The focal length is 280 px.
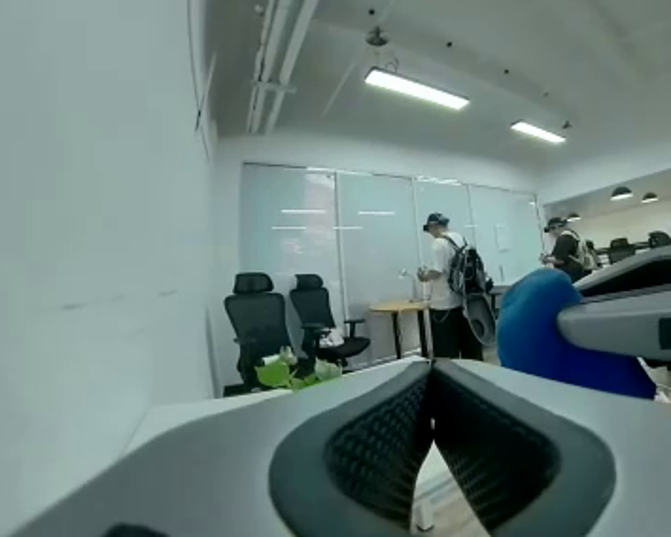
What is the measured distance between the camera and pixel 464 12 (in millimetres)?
2099

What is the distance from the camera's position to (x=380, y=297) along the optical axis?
3506 mm

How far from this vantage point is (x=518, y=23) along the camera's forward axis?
2059 millimetres

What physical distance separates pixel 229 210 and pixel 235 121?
101.5 cm

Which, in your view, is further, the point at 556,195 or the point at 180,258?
the point at 556,195

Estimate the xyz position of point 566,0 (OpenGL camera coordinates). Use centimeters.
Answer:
(222.5, 284.4, -153.5)

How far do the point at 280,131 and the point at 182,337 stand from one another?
260.0 cm

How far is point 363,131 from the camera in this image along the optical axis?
3.51 meters

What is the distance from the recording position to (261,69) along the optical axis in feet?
6.58

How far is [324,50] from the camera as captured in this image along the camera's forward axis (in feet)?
8.63

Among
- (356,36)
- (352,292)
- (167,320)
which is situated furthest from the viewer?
(352,292)

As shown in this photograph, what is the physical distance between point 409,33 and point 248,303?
10.718 feet

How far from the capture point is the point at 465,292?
2361mm

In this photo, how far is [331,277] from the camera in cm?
335.7

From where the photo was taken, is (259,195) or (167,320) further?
(259,195)

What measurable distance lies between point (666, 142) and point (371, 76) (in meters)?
4.90

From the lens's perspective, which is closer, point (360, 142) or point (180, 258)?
point (180, 258)

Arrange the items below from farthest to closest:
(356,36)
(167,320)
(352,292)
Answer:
(352,292), (356,36), (167,320)

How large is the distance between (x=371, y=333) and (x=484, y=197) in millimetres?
2879

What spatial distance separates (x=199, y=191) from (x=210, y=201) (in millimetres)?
787

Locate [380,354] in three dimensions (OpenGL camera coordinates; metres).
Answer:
(0.520, -1.065, -3.476)

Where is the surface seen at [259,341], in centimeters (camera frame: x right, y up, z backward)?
(-62.7, -59.5, -242.9)

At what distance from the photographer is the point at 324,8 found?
2.20 metres
